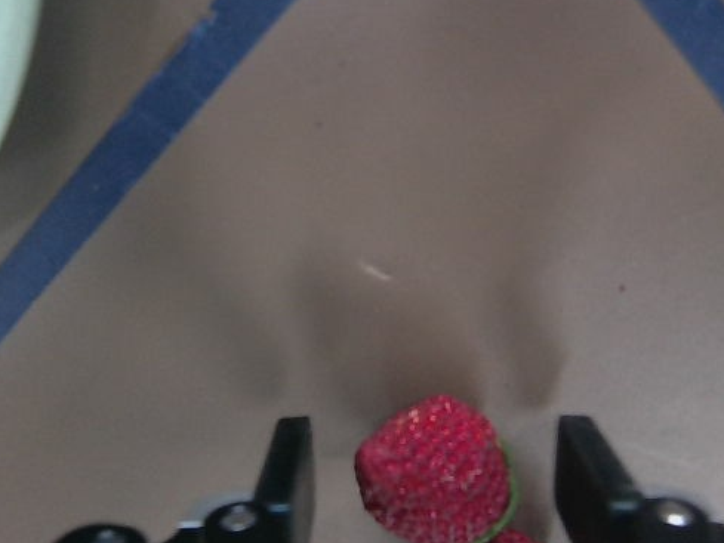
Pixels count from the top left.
Tell which is farther away: point (258, 271) or point (446, 25).
Point (258, 271) is the more distant one.
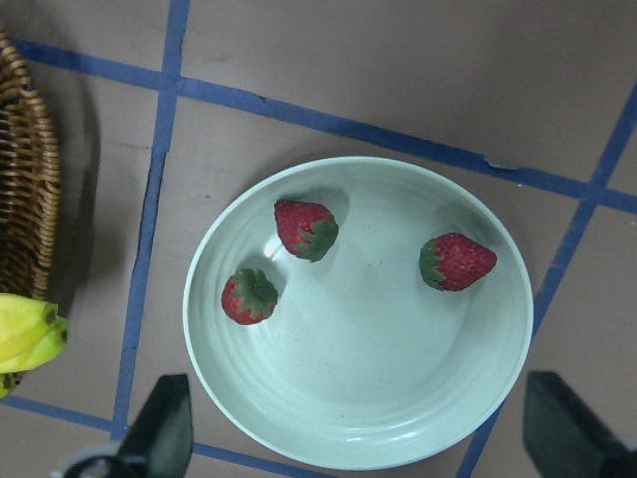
Tell which is farther away: point (188, 20) or point (87, 443).
Point (87, 443) is the more distant one.
